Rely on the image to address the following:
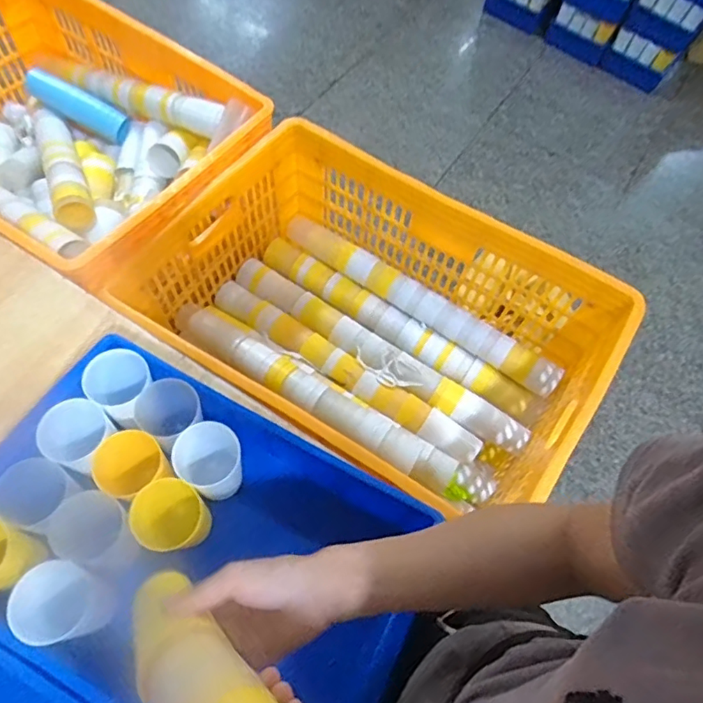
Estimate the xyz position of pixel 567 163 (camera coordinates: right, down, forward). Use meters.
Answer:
(0.783, -0.682, 1.920)

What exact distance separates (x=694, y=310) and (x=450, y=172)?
912 millimetres

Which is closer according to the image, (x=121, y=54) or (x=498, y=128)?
(x=121, y=54)

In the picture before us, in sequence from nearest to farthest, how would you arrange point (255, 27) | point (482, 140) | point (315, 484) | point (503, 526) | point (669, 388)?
point (503, 526) → point (315, 484) → point (669, 388) → point (482, 140) → point (255, 27)

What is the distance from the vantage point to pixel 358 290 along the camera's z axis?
1.005 metres

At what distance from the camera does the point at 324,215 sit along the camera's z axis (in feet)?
3.436

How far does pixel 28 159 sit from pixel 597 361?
3.570 ft

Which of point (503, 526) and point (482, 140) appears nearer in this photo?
point (503, 526)

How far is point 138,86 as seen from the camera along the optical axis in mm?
1063

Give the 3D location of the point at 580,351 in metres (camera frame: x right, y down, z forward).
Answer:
(0.388, -0.001, 0.897)

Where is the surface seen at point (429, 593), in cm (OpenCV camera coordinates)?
(5.9, 18.3, 40.0)

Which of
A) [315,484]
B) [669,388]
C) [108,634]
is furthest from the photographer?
[669,388]

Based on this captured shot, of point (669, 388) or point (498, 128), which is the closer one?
point (669, 388)

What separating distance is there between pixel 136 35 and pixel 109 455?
2.850 ft

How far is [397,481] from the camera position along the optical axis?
24.52 inches

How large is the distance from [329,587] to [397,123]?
1955mm

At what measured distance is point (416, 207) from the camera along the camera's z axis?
0.879m

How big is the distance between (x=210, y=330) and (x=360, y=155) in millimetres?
383

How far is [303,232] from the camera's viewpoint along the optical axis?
1.072 meters

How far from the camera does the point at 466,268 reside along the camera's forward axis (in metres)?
0.908

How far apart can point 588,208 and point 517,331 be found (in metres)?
1.085

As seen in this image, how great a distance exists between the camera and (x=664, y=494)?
276 mm

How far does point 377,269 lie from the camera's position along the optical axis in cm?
99.2
